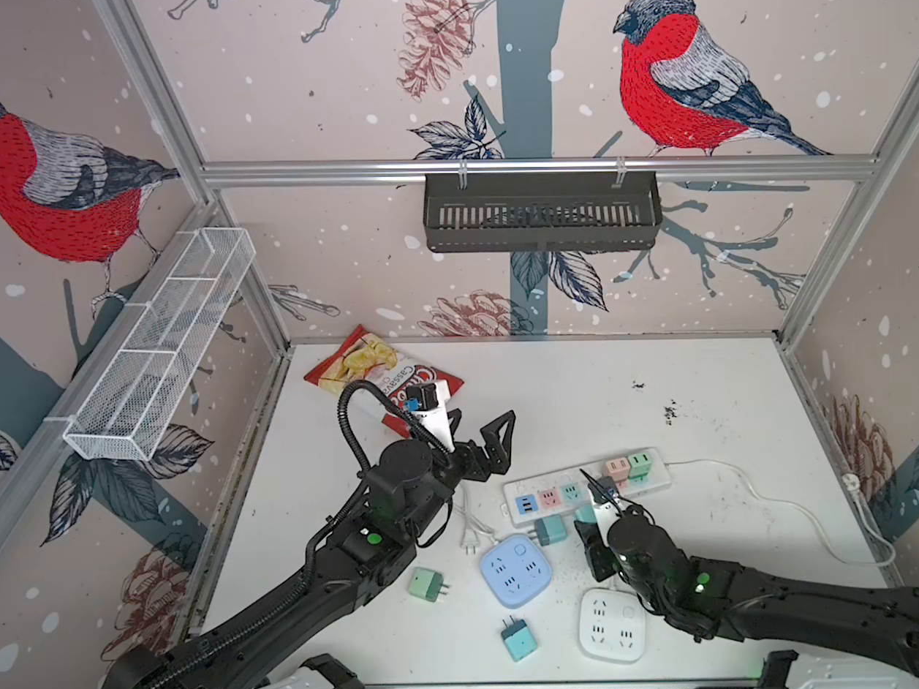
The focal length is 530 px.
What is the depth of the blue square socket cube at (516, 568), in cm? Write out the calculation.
Real span ≈ 11.0 cm
Edge pixels: (499, 538), (533, 599)
Span in pixels = sqrt((533 - 499)^2 + (599 - 538)^2) = 70 px
Depth = focal length * real span / span in pixels = 530 * 11.0 / 70 = 83.3 cm
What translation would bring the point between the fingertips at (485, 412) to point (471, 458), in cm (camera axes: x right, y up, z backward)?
-1.5, -5.2, 9.4
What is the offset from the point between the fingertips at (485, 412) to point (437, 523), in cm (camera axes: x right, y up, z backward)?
-5.6, -13.1, 10.5
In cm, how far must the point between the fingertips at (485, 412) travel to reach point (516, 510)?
24.8
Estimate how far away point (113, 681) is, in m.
0.42
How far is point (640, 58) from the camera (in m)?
0.84
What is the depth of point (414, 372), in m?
1.12
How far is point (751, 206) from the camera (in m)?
1.03
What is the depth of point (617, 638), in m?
0.79
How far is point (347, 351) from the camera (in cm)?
116.0
